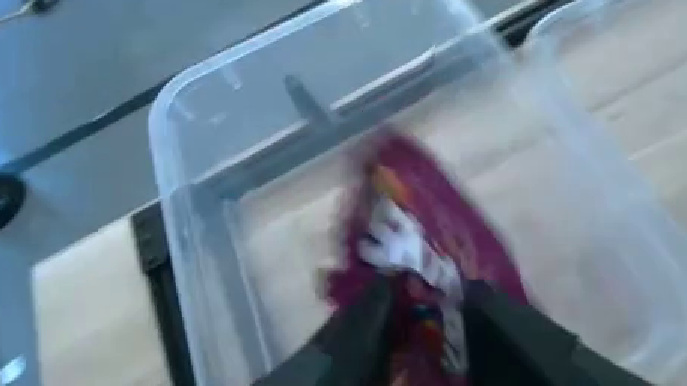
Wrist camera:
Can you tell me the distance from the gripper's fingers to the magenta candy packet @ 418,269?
Close to 1.1 centimeters.
